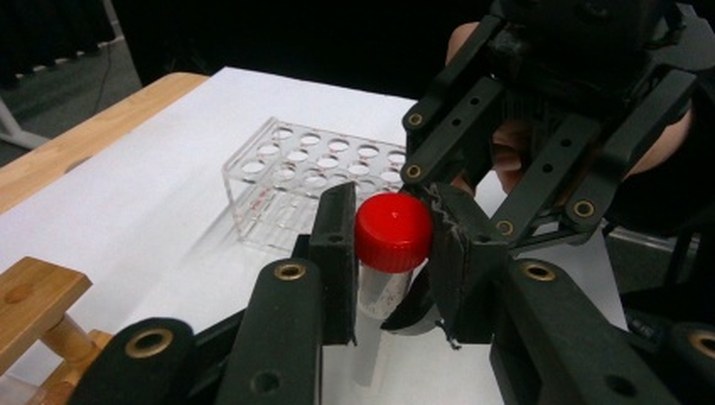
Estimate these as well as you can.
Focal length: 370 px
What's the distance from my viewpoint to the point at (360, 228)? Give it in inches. 3.8
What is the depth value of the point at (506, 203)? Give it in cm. 11.4
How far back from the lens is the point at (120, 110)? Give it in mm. 483
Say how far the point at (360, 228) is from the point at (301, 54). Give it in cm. 112.3
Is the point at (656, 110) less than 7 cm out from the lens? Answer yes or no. No.
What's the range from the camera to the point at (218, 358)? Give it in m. 0.064
